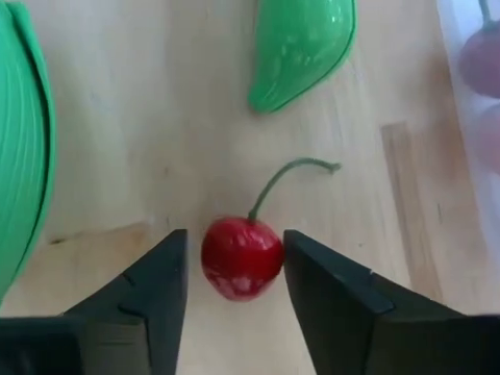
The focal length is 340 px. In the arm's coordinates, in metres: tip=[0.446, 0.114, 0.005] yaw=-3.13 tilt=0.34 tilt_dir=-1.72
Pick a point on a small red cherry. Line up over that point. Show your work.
Small red cherry: pixel (242, 258)
Where the gripper would land: (245, 245)
Offset right in the picture ≈ -0.002 m
Offset up in the picture ≈ -0.003 m
Picture right, in the arm's axes = (cos(yaw), sin(yaw)) = (cos(-3.13), sin(-3.13)) = (-1.000, -0.012)
Picture up, in the arm's axes = (-sin(yaw), cos(yaw)) = (0.012, -1.000)
Move = offset right · picture right + offset up · picture up = -0.002 · (-1.000, -0.012) + (-0.003) · (0.012, -1.000) = (0.002, 0.003) m
Target = tip + move = (0.446, 0.114) + (0.002, 0.003) = (0.448, 0.117) m
Distance to move = √(0.002² + 0.003²) = 0.004 m
Lined up before the move (within 0.02 m)? 0.004 < 0.02, so yes
